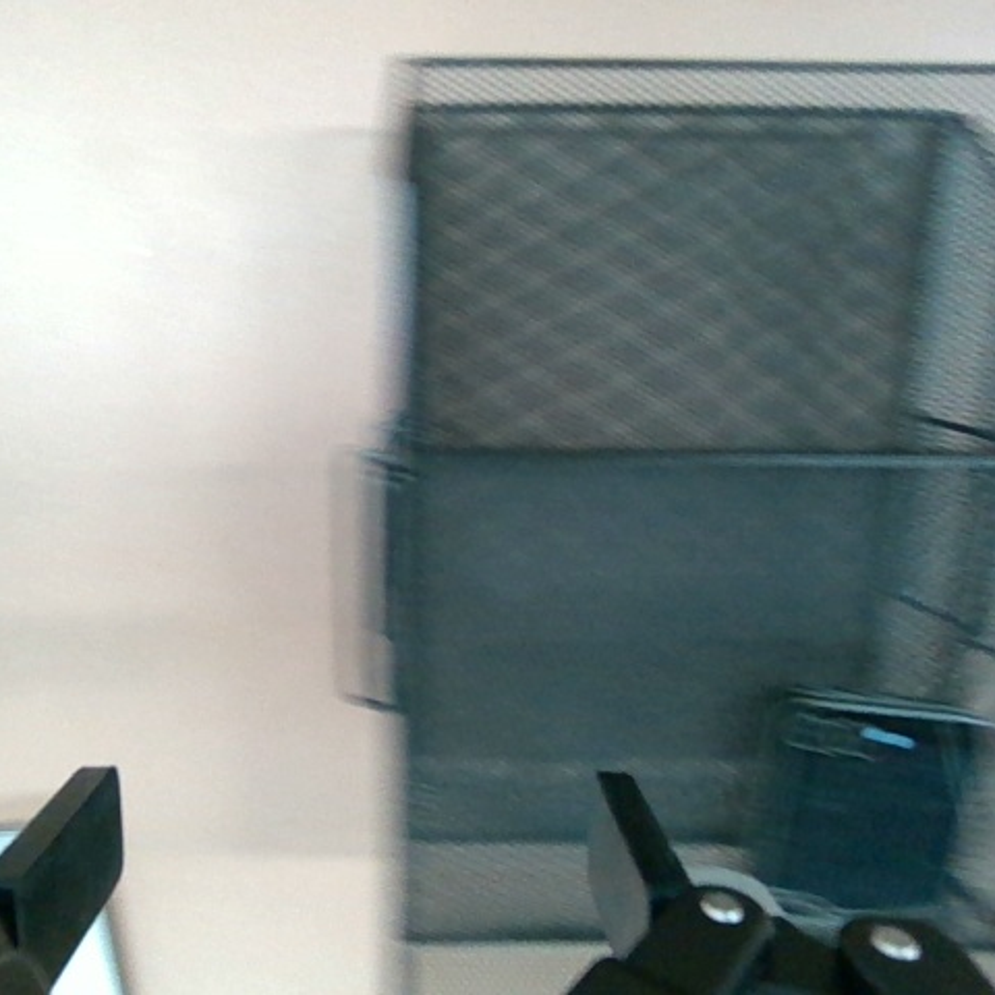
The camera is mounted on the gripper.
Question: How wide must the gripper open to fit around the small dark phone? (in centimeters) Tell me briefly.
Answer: 6.8cm wide.

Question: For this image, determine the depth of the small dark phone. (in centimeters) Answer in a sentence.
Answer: I'd say 27.3cm.

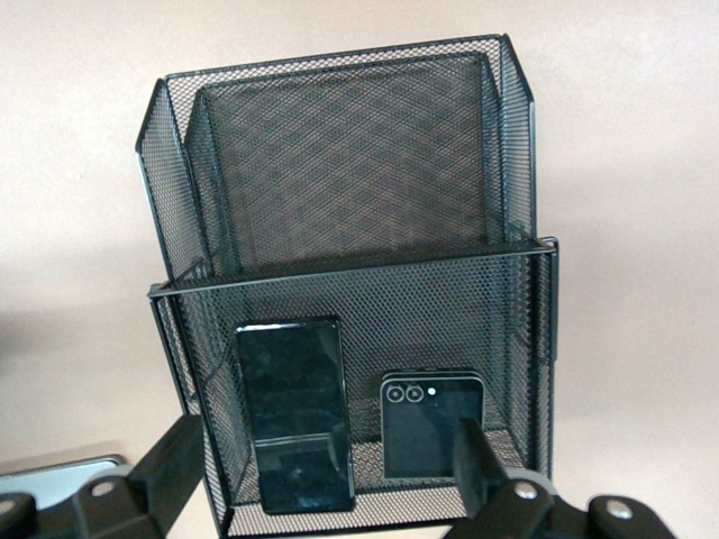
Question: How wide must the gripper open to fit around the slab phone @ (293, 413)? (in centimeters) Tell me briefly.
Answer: 7.2cm wide.

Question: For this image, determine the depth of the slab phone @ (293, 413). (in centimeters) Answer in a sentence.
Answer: I'd say 31.6cm.

